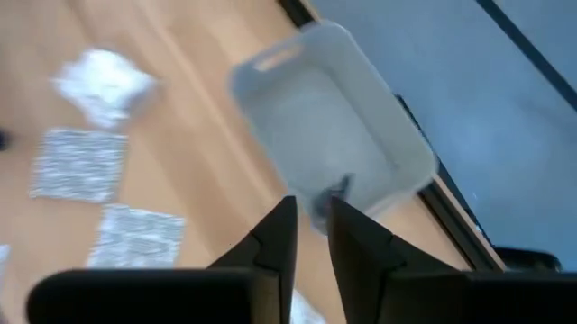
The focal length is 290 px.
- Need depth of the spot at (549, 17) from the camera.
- Approximately 141 cm.
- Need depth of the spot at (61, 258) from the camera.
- Approximately 32 cm.
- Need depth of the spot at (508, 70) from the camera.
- Approximately 133 cm.
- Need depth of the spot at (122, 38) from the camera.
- Approximately 38 cm.
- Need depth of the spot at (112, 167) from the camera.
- Approximately 34 cm.
